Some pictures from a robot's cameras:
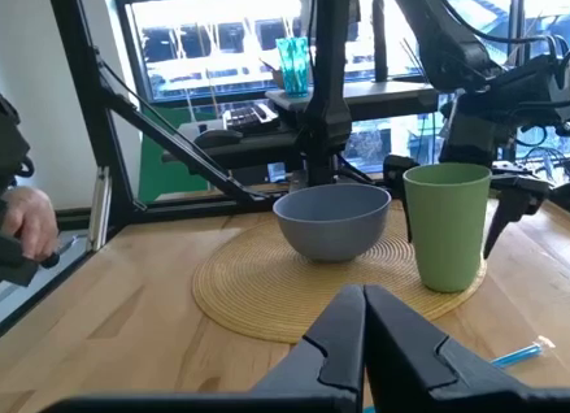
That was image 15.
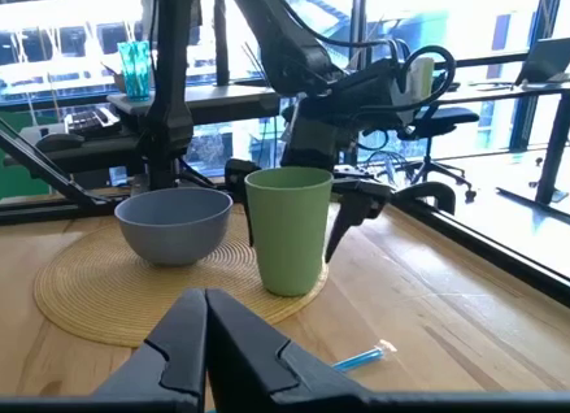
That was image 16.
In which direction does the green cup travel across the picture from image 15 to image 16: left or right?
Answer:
left
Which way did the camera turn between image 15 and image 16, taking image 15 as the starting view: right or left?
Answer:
right
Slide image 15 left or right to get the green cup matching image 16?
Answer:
left
